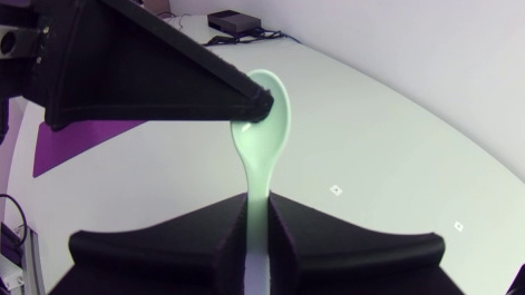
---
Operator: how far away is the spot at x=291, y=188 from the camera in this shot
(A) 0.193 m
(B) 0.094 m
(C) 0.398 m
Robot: (C) 0.398 m
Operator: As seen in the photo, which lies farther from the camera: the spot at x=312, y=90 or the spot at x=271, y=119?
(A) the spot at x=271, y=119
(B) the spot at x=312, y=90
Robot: (B) the spot at x=312, y=90
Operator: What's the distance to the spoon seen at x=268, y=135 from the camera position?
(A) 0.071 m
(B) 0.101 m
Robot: (B) 0.101 m
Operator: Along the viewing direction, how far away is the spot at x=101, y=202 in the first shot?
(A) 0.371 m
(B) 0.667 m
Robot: (A) 0.371 m
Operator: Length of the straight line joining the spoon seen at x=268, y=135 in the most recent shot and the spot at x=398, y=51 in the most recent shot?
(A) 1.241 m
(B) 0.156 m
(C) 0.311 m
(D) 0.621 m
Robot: (D) 0.621 m
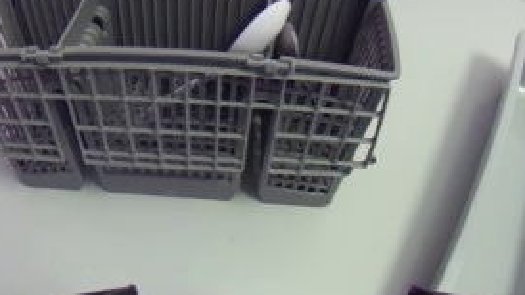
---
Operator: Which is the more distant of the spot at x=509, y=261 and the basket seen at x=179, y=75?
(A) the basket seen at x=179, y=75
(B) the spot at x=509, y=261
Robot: (B) the spot at x=509, y=261
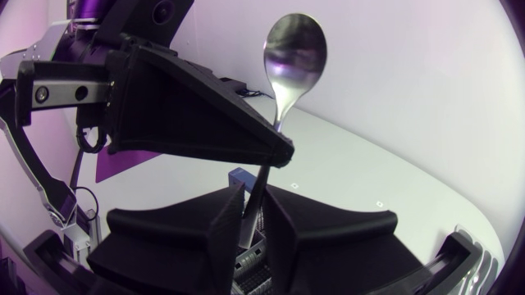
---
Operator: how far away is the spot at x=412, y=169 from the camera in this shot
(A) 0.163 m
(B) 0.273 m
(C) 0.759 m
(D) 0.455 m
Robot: (D) 0.455 m
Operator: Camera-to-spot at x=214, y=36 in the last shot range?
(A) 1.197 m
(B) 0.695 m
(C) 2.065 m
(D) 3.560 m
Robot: (A) 1.197 m
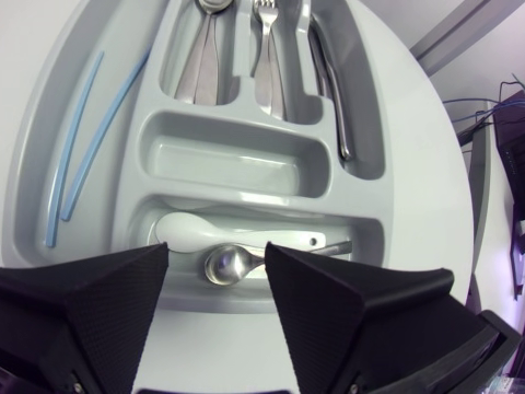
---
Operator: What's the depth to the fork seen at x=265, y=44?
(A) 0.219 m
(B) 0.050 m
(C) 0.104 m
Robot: (A) 0.219 m
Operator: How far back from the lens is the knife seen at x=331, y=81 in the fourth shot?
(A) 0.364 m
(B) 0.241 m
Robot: (B) 0.241 m
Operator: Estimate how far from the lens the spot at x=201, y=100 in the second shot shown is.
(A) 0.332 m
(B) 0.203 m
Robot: (B) 0.203 m
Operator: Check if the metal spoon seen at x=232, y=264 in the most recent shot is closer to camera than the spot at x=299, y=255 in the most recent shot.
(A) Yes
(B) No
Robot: (B) No
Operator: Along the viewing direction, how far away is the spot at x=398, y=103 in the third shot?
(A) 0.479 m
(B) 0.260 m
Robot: (A) 0.479 m
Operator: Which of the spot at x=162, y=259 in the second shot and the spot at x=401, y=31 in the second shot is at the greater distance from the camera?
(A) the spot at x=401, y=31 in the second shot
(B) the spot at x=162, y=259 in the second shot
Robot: (A) the spot at x=401, y=31 in the second shot
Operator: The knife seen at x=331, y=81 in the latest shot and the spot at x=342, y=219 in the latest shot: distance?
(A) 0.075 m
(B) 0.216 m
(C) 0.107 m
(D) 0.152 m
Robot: (D) 0.152 m
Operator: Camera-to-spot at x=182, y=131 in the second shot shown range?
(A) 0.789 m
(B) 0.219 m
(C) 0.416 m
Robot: (B) 0.219 m
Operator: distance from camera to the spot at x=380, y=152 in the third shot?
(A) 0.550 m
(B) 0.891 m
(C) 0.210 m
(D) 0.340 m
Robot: (A) 0.550 m
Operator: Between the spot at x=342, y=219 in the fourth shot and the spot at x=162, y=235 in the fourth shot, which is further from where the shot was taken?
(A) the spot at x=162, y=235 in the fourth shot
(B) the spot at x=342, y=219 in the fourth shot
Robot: (B) the spot at x=342, y=219 in the fourth shot
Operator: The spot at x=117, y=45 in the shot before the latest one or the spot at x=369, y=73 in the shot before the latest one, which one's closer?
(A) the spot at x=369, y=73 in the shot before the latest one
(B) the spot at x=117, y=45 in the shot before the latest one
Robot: (B) the spot at x=117, y=45 in the shot before the latest one
